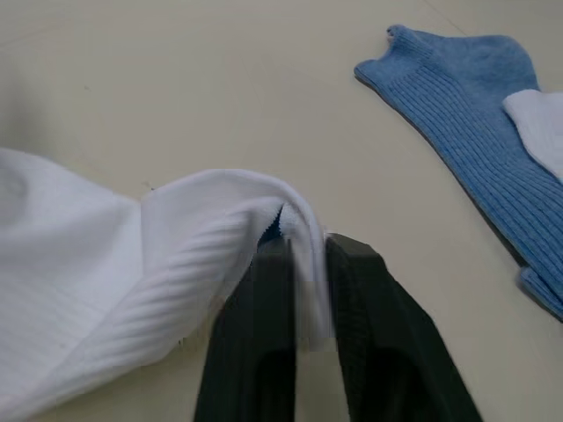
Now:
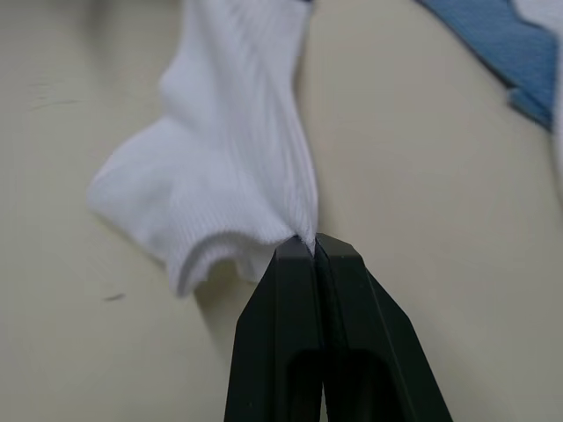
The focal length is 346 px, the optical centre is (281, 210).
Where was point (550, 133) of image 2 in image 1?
out of view
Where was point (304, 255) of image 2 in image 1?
on the gripper
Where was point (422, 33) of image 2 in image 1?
[412, 170]
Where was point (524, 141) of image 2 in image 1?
[541, 350]
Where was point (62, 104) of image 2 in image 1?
out of view
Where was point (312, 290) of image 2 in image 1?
on the gripper
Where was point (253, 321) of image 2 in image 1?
on the gripper
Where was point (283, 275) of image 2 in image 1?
on the gripper
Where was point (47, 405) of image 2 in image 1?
out of view
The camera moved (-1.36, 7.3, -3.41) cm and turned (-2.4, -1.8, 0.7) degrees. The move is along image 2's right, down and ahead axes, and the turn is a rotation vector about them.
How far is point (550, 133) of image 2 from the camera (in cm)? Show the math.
In image 1: out of view, so can't triangulate
Estimated depth ≈ 15.4 cm
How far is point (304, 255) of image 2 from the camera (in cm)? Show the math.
In image 1: it moves with the camera, so can't triangulate
Estimated depth ≈ 8.0 cm
